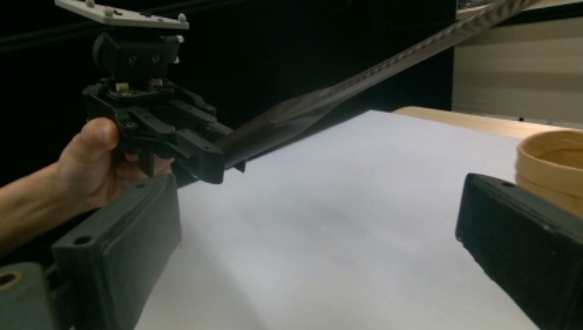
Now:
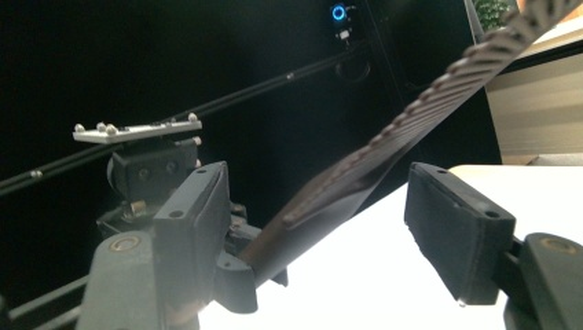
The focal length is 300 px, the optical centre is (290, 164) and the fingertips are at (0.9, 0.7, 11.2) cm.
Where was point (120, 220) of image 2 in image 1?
[106, 95]
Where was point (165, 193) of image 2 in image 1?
[146, 80]
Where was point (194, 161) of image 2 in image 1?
[174, 58]
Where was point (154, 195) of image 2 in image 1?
[138, 81]
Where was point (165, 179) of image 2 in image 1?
[150, 68]
